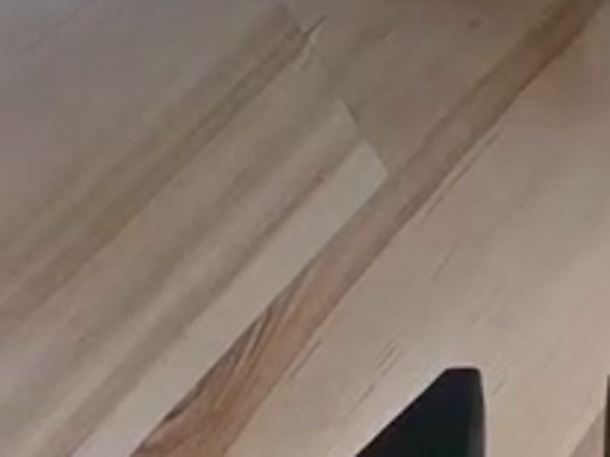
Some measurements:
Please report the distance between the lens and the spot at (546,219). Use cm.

22.0

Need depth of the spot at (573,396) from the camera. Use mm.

234

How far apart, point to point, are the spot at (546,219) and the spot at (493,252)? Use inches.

0.7

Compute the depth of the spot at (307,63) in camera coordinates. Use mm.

179

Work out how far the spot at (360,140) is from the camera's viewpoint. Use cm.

18.8

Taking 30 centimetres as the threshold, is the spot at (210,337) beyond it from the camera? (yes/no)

no

